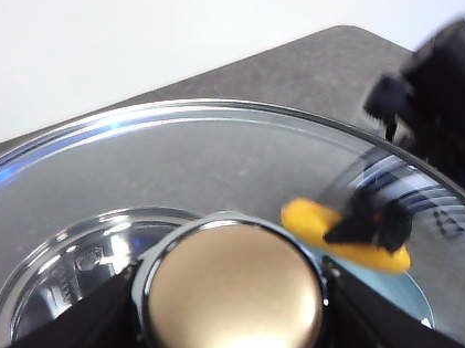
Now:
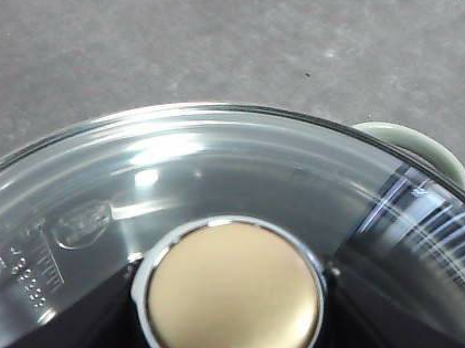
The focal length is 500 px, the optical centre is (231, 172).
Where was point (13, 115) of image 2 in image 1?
[49, 214]
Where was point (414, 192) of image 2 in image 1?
hidden
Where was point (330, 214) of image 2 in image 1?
hidden
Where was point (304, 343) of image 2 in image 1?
moved
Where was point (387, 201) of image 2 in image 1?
hidden
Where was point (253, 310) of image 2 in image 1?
moved
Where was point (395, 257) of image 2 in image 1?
hidden
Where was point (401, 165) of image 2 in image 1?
hidden
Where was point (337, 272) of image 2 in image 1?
on the gripper
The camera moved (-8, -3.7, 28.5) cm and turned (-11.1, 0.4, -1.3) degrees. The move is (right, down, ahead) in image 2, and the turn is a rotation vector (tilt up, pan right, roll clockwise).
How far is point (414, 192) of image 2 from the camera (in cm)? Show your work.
In image 1: hidden, so can't triangulate
Depth ≈ 20.6 cm
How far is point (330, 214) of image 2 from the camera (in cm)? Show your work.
In image 1: hidden, so can't triangulate
Depth ≈ 21.6 cm
